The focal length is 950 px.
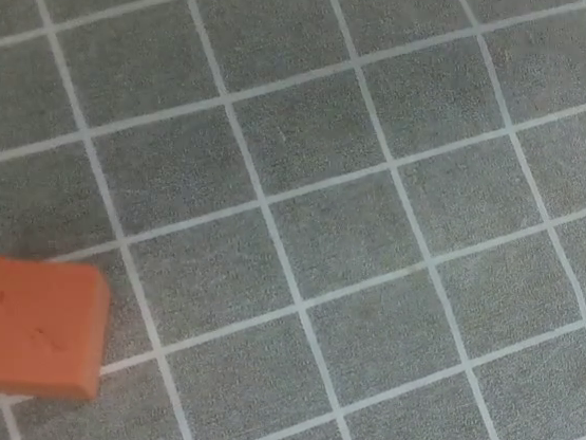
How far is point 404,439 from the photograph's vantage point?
0.314 meters

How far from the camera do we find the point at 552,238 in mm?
339

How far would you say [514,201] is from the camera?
1.123 ft

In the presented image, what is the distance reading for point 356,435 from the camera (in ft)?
1.029

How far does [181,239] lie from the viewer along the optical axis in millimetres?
328

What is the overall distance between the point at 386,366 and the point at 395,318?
0.055ft

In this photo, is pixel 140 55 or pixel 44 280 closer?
pixel 44 280

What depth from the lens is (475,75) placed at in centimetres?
35.5

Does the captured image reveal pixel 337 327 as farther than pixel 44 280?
Yes

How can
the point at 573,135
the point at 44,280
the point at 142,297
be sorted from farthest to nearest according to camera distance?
the point at 573,135
the point at 142,297
the point at 44,280

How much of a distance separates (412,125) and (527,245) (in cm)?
6.1

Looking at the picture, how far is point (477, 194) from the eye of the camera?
13.46 inches

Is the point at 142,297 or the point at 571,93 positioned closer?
the point at 142,297

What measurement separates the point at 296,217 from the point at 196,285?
0.041 meters

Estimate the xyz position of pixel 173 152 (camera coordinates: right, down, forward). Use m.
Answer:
(-0.040, -0.022, 0.337)

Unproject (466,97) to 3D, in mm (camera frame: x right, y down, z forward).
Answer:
(64, -45, 352)

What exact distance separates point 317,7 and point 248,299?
4.38 inches

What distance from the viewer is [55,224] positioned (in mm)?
327

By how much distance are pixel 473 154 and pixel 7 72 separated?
161 millimetres

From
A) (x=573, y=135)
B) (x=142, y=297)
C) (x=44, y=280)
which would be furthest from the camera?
(x=573, y=135)

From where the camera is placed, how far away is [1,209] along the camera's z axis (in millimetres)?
327

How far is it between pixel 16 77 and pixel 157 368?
0.356 feet

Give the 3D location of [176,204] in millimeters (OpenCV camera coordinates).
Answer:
(-38, -5, 332)
